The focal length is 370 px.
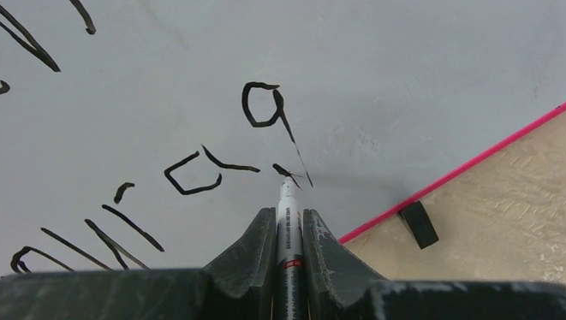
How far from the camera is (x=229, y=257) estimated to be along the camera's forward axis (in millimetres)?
94

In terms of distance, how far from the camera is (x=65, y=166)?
0.172 m

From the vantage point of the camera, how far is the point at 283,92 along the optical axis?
0.165 meters

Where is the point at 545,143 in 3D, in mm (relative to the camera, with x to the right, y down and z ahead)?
(165, -10, 226)

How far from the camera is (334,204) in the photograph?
0.210m

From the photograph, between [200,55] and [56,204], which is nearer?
[200,55]

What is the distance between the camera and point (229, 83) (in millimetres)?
159

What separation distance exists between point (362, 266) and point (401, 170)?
127mm

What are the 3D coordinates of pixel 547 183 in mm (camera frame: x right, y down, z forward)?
(163, 15, 221)

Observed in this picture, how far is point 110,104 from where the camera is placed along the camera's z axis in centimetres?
15.8

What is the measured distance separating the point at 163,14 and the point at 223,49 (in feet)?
0.084

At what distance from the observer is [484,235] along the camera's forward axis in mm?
227

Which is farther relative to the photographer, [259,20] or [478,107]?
[478,107]

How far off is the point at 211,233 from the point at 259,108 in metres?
0.082

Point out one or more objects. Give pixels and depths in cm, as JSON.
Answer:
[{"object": "whiteboard", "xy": [440, 30], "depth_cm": 15.8}, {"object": "marker", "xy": [289, 243], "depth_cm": 11.2}]

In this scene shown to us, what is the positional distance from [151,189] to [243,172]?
0.046 meters

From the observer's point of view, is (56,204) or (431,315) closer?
(431,315)

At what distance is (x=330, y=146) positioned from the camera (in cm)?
18.6
